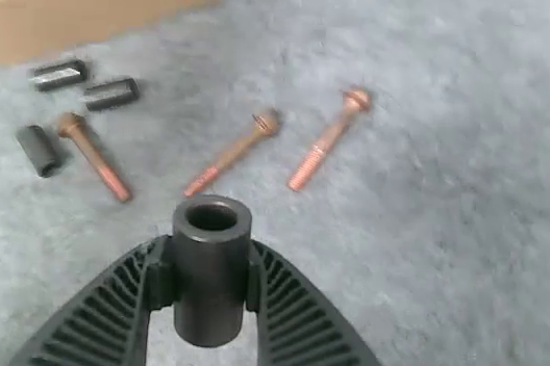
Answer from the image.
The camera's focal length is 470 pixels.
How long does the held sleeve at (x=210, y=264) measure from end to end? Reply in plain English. I'd put the held sleeve at (x=210, y=264) at 4.2 centimeters.
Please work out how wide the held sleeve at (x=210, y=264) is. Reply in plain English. Close to 1.8 centimeters.
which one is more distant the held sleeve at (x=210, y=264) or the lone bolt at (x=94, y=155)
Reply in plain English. The lone bolt is the farther one.
